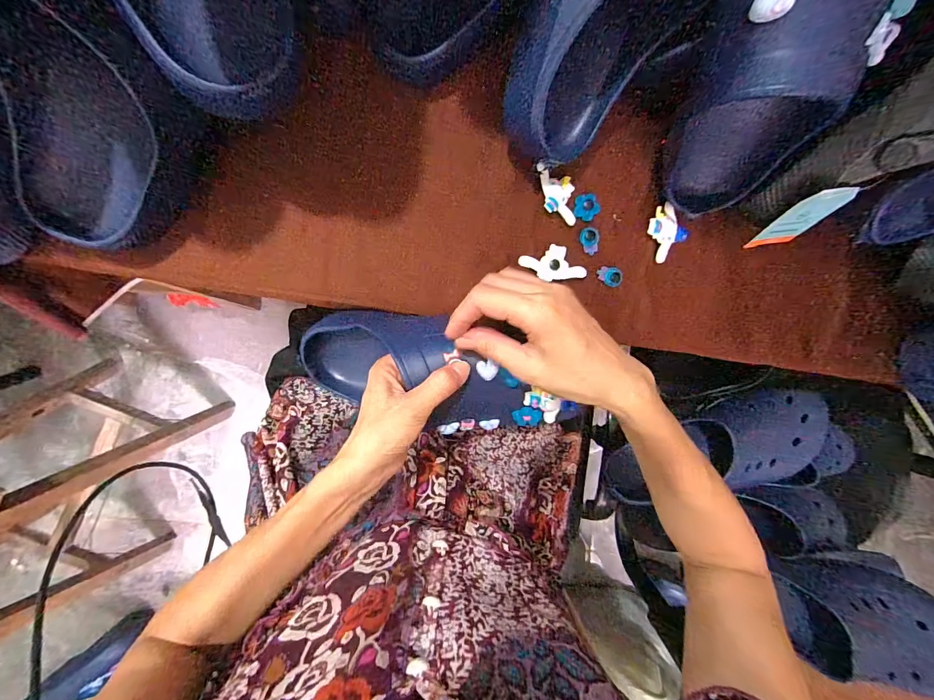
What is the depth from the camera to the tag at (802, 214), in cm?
35.4
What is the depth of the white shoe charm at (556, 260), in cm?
38.6
